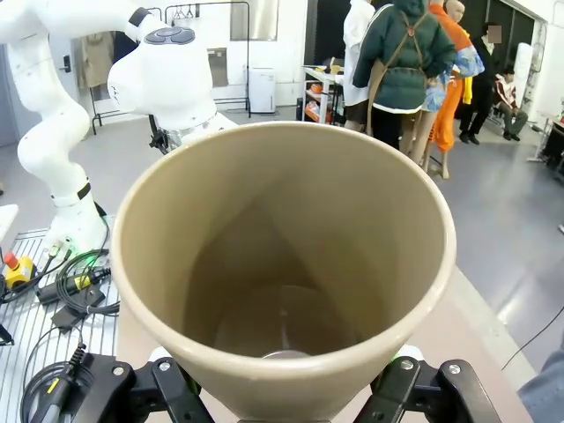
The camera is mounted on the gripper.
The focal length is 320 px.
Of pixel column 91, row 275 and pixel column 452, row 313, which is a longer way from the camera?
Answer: pixel column 91, row 275
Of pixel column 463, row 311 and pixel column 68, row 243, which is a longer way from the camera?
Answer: pixel column 463, row 311
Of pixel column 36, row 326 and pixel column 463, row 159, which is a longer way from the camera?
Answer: pixel column 463, row 159
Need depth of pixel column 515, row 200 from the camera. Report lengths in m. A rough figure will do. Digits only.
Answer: 2.52
